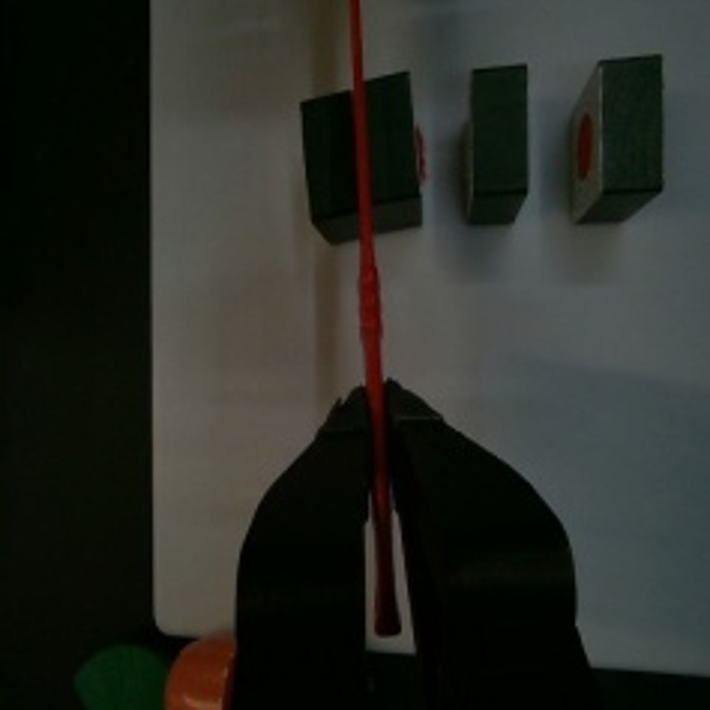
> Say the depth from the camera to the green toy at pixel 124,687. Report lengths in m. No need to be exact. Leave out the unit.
0.20
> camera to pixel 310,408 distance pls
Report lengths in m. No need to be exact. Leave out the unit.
0.20
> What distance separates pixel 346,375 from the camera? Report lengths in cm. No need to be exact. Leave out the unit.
20
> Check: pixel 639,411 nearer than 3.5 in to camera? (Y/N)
N
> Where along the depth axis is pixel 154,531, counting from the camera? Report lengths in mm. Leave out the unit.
211
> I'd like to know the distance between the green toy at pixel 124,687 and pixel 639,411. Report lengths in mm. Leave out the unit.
230
